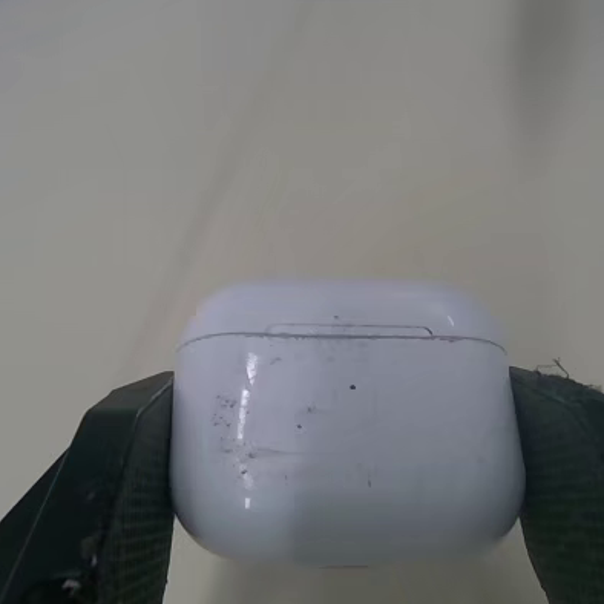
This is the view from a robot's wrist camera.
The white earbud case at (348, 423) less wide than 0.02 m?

Nope

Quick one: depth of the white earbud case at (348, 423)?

7.9 cm

